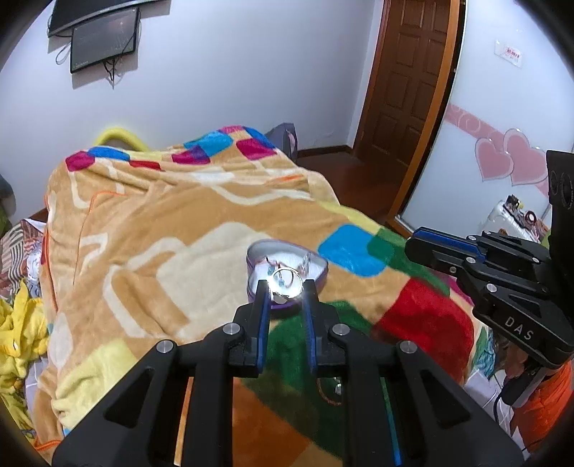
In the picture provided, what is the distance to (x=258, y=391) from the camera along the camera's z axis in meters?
0.157

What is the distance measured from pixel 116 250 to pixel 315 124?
5.971 feet

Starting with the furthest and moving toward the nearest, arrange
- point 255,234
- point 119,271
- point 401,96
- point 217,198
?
point 401,96
point 217,198
point 255,234
point 119,271

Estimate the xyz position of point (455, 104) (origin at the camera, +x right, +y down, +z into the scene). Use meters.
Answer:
(0.811, -0.612, 0.699)

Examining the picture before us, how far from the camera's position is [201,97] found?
1084 mm

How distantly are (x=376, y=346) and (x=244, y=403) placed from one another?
0.458ft

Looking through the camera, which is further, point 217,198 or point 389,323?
point 217,198

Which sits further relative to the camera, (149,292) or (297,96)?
(297,96)

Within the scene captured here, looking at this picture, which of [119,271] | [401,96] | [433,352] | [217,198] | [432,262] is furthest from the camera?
[401,96]

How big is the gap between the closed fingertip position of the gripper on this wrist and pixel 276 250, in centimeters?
14.7

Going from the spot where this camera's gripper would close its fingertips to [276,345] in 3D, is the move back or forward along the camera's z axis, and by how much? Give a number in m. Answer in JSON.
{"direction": "forward", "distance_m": 0.074}

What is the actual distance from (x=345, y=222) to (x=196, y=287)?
0.847 feet

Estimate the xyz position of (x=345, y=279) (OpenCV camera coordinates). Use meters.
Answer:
(0.076, 0.063, 0.279)

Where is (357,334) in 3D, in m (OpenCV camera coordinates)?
(0.027, 0.039, 0.075)

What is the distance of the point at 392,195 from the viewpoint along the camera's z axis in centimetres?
164.8

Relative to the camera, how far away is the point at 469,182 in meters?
0.788

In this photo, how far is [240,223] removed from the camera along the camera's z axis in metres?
0.334

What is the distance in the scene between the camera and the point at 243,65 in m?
1.078

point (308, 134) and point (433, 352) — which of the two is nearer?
point (433, 352)

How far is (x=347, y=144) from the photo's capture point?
2.117 meters

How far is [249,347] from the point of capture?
7.2 cm

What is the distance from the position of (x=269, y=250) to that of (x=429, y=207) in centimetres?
112.6

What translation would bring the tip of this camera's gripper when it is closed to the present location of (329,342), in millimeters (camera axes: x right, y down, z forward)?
(16, 7, -56)

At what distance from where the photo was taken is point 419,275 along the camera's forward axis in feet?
0.959

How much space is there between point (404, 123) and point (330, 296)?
1.810 meters

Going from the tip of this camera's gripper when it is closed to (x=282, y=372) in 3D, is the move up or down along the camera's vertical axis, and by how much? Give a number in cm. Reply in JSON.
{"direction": "down", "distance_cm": 10.0}

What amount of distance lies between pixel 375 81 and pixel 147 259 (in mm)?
2108
